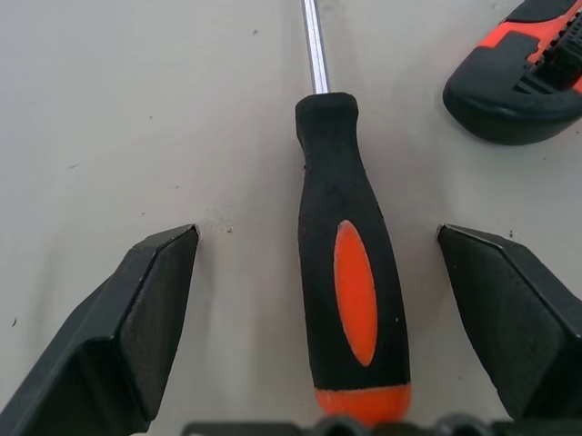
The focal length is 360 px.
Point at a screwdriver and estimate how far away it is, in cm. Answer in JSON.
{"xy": [349, 272], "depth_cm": 8.1}
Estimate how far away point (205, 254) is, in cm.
10.6
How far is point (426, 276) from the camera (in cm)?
10.0
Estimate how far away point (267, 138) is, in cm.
11.6
